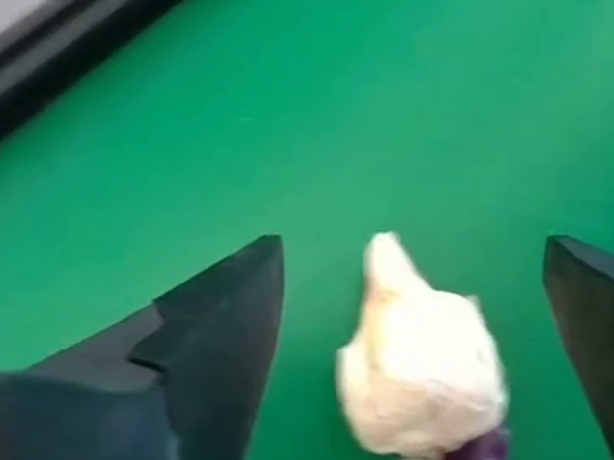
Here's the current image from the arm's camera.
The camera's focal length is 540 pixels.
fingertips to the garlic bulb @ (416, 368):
32 mm
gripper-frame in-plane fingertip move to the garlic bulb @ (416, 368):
right by 2 mm, down by 31 mm
